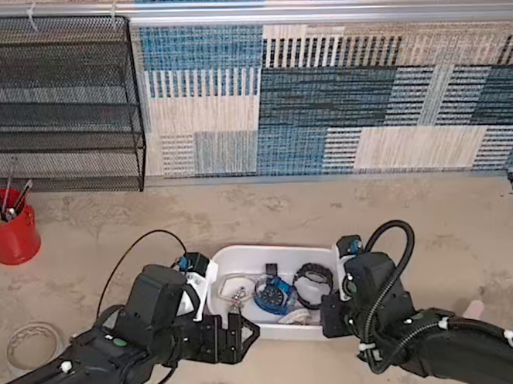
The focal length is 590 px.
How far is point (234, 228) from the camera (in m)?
1.155
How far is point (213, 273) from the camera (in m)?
0.820
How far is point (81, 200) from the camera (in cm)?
120.3
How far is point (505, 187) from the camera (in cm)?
122.3
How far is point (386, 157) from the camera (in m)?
1.242
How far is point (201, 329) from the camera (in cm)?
78.7
